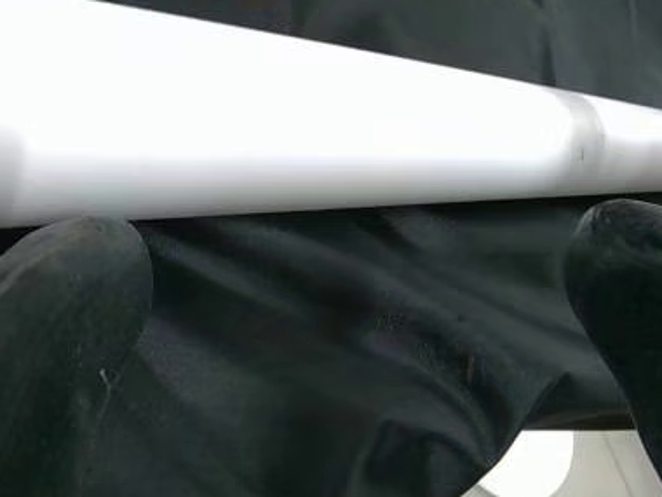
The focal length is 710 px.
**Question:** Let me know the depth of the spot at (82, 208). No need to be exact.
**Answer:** 11 cm

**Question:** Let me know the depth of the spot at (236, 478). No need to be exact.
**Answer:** 12 cm

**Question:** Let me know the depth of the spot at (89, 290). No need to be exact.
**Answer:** 8 cm

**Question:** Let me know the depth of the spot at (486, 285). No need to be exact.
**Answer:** 16 cm

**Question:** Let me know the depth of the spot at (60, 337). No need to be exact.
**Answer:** 7 cm

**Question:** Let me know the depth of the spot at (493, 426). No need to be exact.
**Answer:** 14 cm

